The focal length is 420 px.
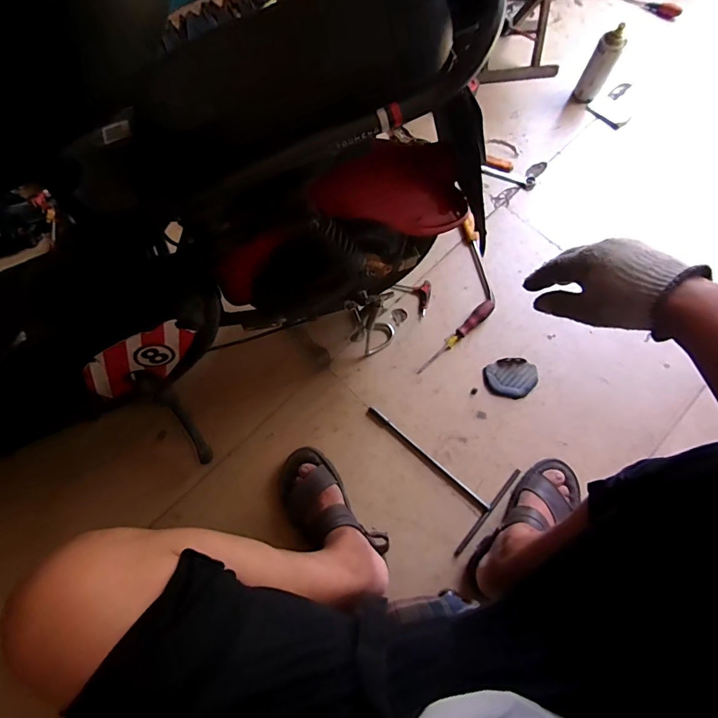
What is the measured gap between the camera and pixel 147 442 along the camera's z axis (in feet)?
2.760

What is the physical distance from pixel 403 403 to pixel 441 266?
33.6 cm

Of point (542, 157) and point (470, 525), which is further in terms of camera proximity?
point (542, 157)

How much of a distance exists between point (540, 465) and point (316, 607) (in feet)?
1.723

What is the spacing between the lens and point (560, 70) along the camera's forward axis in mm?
1215

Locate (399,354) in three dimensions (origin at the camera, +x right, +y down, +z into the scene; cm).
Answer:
(8.9, -1.0, 91.2)

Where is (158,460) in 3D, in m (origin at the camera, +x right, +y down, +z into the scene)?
(-0.395, 0.200, 0.831)

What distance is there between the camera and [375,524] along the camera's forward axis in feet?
2.603

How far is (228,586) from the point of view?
43.0 cm

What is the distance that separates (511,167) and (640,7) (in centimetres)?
77.8

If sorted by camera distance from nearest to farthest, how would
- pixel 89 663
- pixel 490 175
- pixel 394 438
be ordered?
pixel 89 663 < pixel 394 438 < pixel 490 175

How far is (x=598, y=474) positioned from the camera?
2.744 feet

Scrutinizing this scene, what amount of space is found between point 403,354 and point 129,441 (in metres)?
0.585

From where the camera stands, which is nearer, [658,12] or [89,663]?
[89,663]

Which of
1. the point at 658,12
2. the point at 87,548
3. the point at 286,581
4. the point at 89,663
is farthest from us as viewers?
the point at 658,12

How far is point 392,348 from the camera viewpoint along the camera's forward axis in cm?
91.4

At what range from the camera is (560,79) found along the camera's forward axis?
119.5cm

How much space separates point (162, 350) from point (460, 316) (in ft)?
2.001

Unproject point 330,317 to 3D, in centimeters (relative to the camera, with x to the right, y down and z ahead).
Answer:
(-6.3, -9.2, 93.4)

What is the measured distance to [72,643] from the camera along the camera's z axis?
1.140 ft

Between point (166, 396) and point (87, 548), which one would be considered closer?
point (87, 548)

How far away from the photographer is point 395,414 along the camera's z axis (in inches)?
34.02

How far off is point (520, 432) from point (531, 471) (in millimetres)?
79
